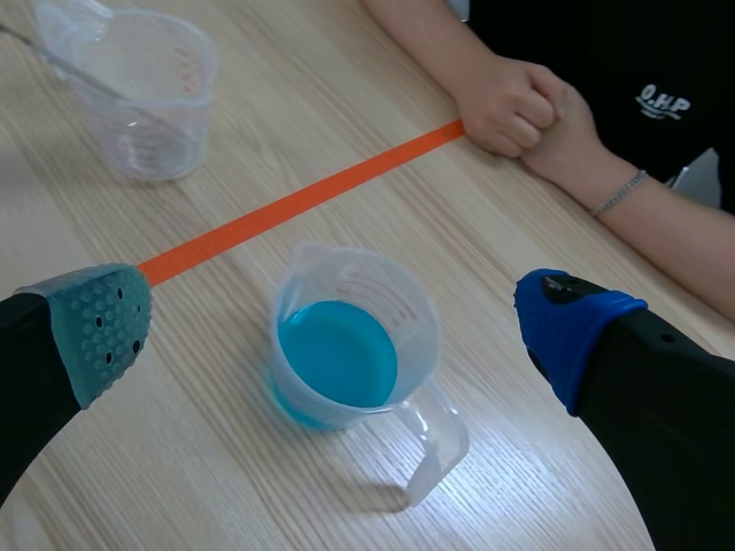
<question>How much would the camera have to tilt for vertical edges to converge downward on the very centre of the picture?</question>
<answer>35°.</answer>
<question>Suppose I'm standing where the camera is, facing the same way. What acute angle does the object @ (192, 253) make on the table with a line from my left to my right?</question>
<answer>42°.</answer>
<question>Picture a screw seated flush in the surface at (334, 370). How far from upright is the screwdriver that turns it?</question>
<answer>7°.</answer>
